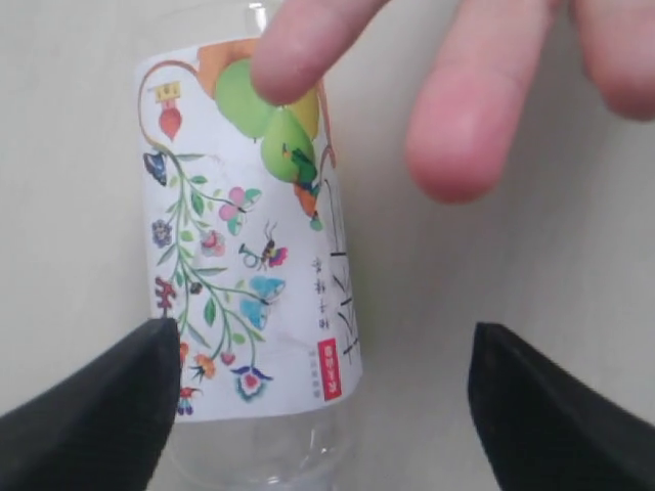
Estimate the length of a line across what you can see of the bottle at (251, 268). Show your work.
True size: about 6.3 cm
Opposite edges: (148, 282), (347, 256)
Size in the image = sqrt((347 - 148)^2 + (282 - 256)^2) = 201 px
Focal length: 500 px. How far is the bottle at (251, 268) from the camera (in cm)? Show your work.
Distance from the camera = focal length * true size / size in the image = 500 * 6.3 / 201 = 15.7 cm
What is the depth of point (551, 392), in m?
0.086
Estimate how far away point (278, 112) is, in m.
0.149
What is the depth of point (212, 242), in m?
0.147
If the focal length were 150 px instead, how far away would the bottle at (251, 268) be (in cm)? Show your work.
Distance from the camera = focal length * true size / size in the image = 150 * 6.3 / 201 = 4.7 cm
